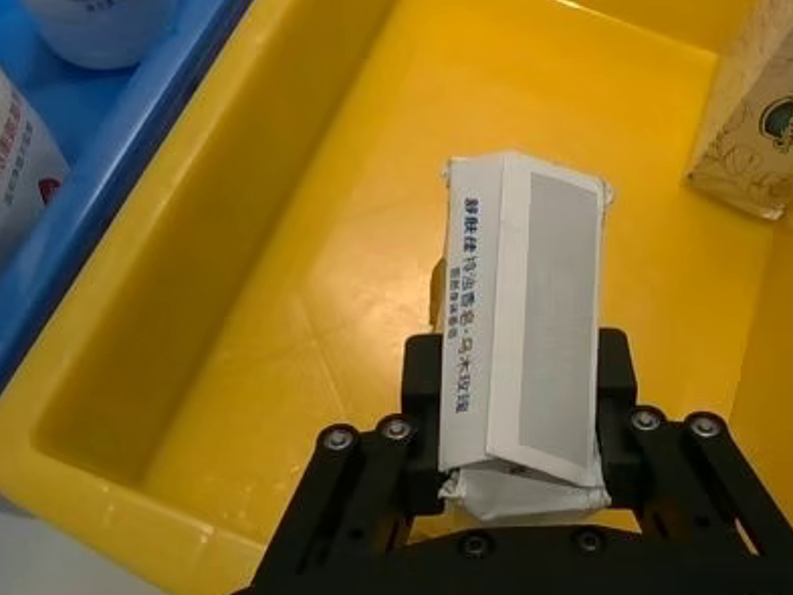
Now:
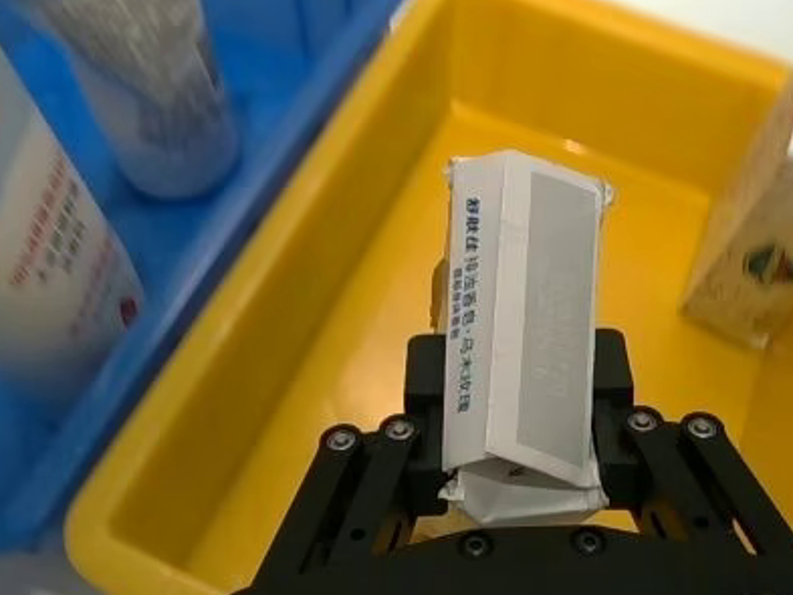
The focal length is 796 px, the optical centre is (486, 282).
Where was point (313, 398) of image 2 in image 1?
[281, 291]
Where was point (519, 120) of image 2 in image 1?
out of view
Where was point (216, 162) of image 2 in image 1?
[152, 22]
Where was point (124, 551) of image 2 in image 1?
[54, 465]
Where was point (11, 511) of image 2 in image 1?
out of view
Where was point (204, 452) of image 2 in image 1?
[151, 351]
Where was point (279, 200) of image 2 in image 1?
[219, 55]
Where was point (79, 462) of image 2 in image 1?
out of view
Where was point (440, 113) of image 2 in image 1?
out of view
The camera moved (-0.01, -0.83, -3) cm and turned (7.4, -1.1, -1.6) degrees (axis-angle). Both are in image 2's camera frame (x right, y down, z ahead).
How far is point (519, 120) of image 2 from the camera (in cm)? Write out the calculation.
In image 1: out of view, so can't triangulate
Depth ≈ 33.0 cm
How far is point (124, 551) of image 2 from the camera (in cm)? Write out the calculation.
In image 1: (54, 465)
Lens distortion: small
With the camera's turn undone = (54, 465) rotated by (-7.4, 1.1, 1.6) degrees = (51, 562)
Parallax in x = 51 − 124 = -73 px
Pixels from centre = 51 − 486 = -435 px
Depth = (focal length × move right − pixels from centre × move ahead) / parallax = (796 × (-0.01) − (-435) × (-3)) / (-73) = (-7.96 − 1305) / (-73) = -1312.96 / (-73) = 18.0 cm
